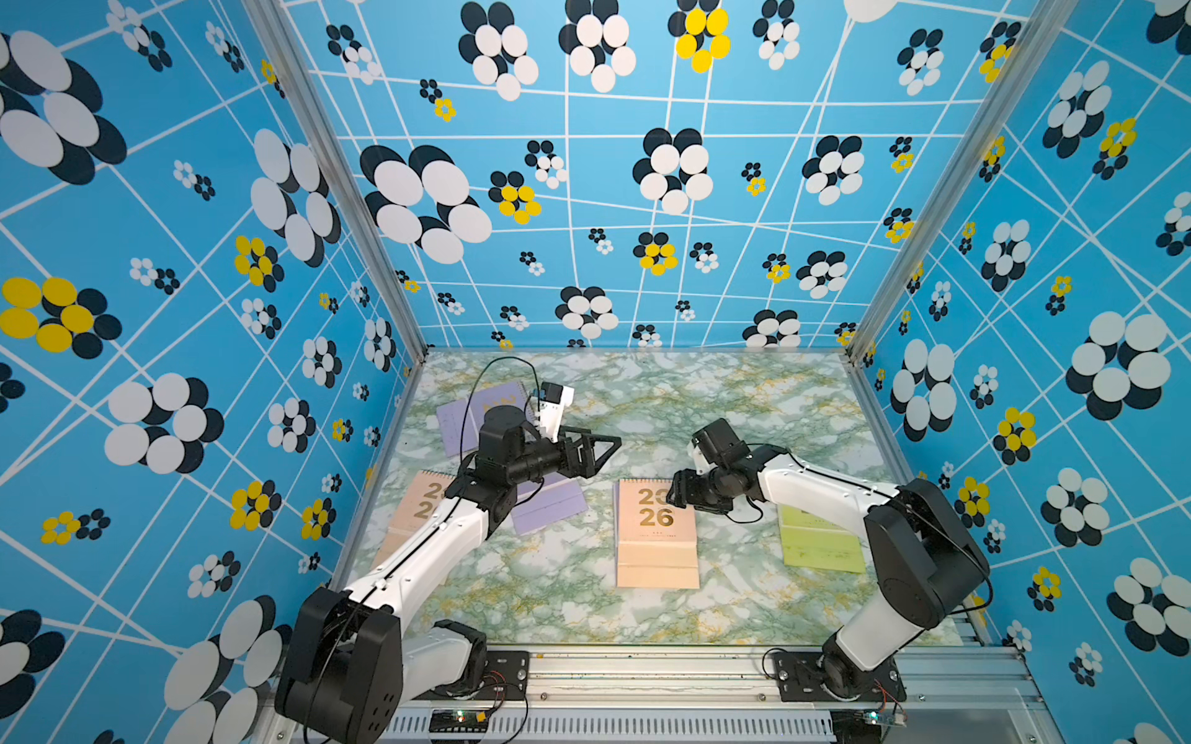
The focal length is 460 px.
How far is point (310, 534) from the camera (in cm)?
84.5
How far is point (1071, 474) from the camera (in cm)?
68.5
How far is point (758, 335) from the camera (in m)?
1.242
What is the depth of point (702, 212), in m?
0.968
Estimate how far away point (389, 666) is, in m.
0.421
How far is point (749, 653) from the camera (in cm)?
80.7
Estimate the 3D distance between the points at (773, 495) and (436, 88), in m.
0.872
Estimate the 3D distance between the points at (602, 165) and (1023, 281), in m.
0.767
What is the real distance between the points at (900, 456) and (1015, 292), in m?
0.436
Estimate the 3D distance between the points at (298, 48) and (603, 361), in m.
0.832
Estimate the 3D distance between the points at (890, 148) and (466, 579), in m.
1.142
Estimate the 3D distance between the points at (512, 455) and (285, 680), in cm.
33.1
